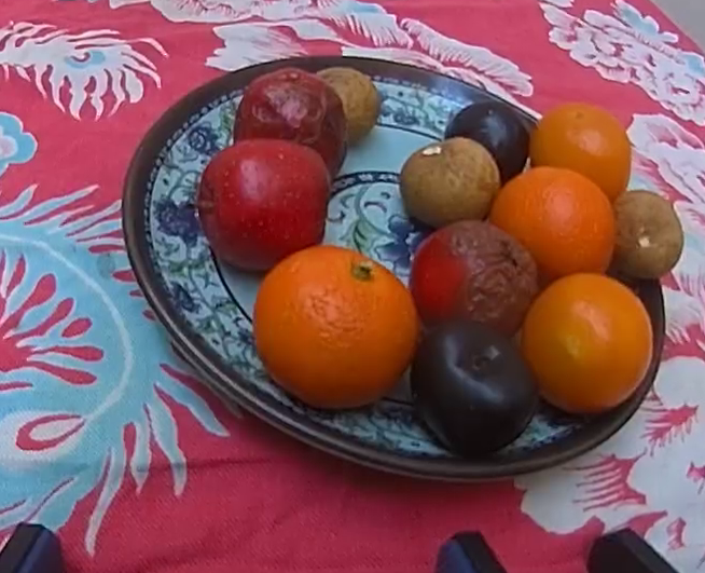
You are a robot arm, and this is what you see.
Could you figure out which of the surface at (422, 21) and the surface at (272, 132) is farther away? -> The surface at (422, 21) lies farther out.
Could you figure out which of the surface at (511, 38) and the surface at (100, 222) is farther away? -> The surface at (511, 38) lies farther out.
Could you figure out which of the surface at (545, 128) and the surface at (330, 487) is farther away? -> The surface at (545, 128) lies farther out.
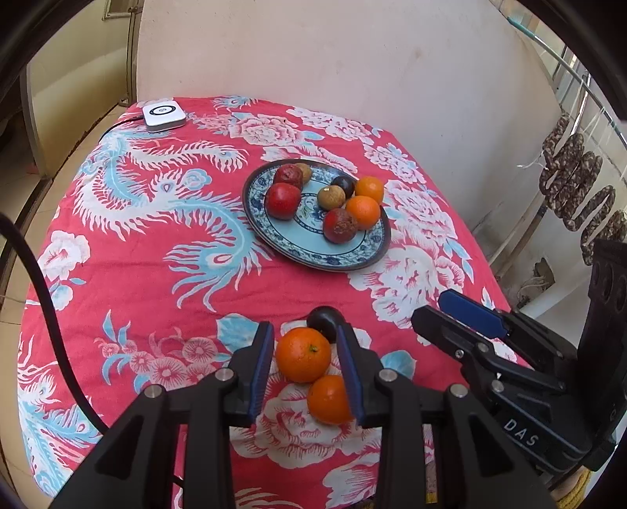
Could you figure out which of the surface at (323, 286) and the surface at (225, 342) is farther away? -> The surface at (323, 286) lies farther out.
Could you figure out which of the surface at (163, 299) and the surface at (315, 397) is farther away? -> The surface at (163, 299) lies farther out.
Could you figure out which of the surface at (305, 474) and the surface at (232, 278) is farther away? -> The surface at (232, 278) lies farther out.
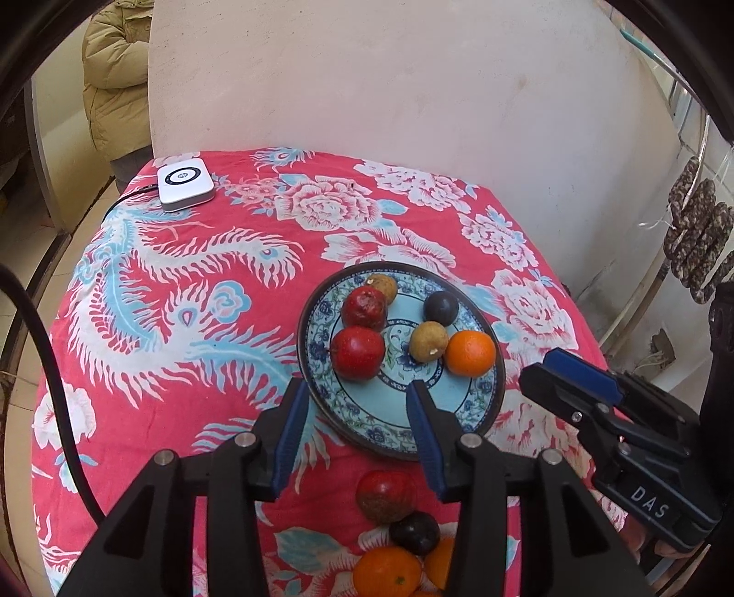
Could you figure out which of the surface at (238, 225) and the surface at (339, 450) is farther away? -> The surface at (238, 225) lies farther out.
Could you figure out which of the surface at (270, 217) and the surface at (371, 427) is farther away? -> The surface at (270, 217) lies farther out.
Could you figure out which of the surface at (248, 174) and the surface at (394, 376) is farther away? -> The surface at (248, 174) lies farther out.
